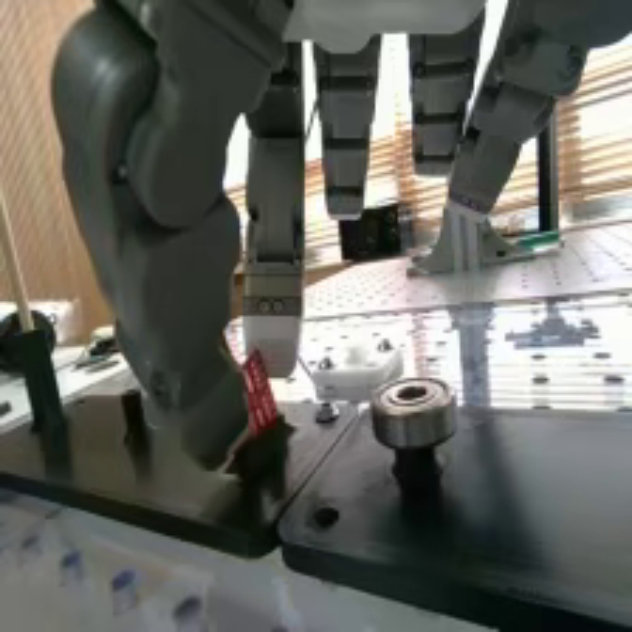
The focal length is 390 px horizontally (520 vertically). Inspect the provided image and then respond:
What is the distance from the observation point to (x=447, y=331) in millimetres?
256

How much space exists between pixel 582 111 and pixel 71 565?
2.63 m

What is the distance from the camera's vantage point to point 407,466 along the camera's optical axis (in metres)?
0.11

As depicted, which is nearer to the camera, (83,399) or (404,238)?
(83,399)

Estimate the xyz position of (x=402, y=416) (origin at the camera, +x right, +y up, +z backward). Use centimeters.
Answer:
(2.2, -2.0, -10.2)

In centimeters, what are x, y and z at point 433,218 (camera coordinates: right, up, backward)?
(74.7, 47.9, -255.2)

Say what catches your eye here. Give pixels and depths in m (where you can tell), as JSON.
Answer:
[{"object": "shiny ring-shaped metal bearing", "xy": [413, 410]}, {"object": "rounded white block", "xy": [354, 371], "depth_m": 0.197}, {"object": "black plates", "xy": [139, 466], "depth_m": 0.147}]

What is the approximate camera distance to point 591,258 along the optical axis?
1.243ft

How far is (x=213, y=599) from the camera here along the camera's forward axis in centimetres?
9.3

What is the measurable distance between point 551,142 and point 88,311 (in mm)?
2747

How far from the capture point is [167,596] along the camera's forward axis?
0.10 metres

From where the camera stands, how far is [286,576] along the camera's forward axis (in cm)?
9.5

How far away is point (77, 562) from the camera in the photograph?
0.12 m

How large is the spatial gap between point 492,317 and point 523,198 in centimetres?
232.2

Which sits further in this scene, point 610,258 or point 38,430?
point 610,258

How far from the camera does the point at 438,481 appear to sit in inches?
4.14

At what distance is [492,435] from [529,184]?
8.173ft

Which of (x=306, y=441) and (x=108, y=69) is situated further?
(x=306, y=441)
